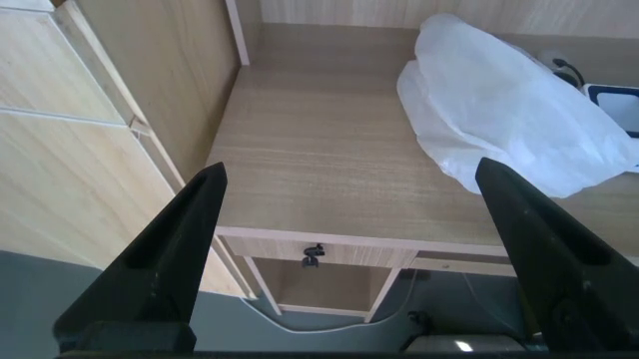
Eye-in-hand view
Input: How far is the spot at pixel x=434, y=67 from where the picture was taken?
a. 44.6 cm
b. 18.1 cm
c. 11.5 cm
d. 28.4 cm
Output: a
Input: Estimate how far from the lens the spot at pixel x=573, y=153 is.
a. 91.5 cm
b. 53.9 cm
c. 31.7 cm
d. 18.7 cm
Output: c
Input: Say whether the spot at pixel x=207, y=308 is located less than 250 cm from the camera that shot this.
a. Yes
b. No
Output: a
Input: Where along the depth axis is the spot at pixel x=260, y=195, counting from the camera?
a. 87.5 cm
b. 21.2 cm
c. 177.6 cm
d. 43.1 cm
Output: d
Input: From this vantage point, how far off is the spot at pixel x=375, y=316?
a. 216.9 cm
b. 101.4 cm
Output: b
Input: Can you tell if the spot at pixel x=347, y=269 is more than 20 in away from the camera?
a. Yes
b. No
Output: a
